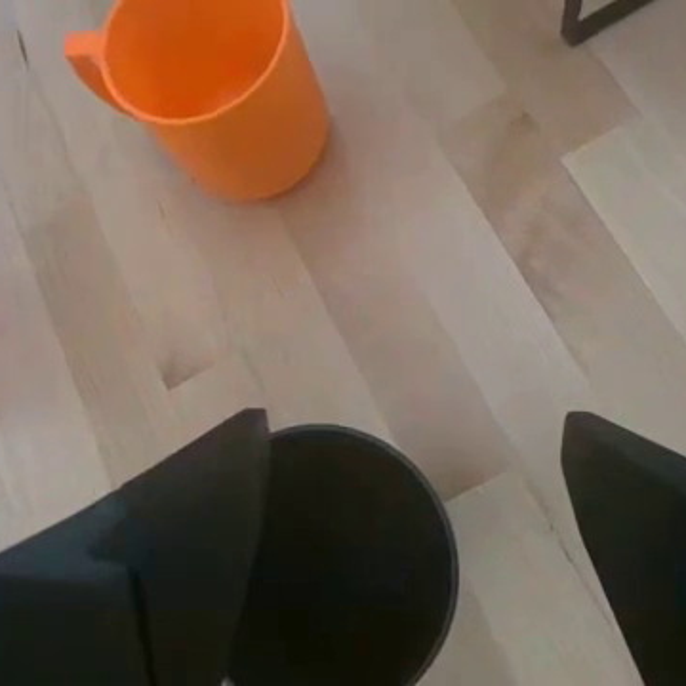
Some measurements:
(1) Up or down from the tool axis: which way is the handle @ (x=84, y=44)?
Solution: up
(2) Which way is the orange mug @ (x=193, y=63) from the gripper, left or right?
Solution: left
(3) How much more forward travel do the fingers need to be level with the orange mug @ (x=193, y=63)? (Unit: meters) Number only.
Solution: 0.237
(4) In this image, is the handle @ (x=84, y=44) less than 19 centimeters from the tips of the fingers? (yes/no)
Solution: no
